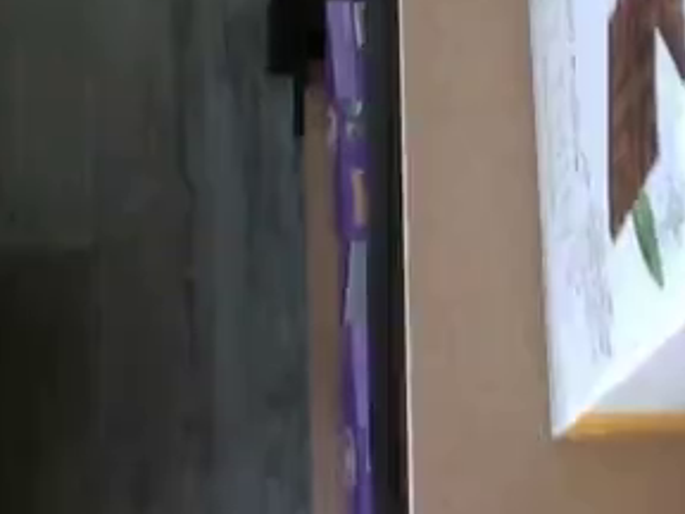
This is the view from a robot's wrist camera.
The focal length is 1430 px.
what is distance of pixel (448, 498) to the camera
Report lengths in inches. 11.2
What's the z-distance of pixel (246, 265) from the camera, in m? 1.049
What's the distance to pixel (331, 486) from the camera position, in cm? 92.8
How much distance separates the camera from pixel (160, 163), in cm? 106.8
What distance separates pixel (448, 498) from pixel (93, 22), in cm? 86.4
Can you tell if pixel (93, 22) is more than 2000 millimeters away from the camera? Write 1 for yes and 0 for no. 0
